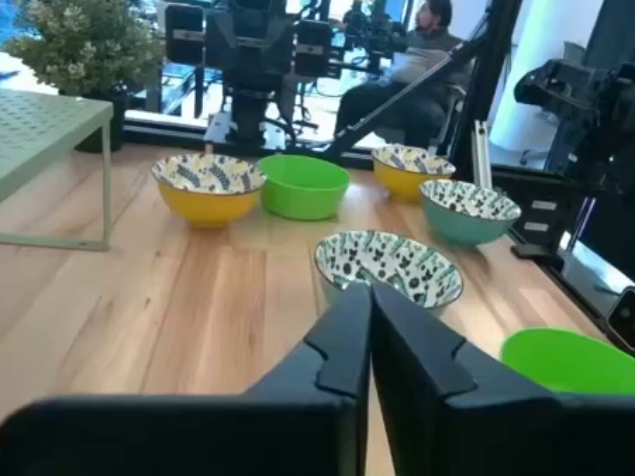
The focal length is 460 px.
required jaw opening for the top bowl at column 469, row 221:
11 centimeters.
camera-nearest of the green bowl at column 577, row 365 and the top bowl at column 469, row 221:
The green bowl.
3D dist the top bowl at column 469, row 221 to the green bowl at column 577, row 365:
21 centimeters.
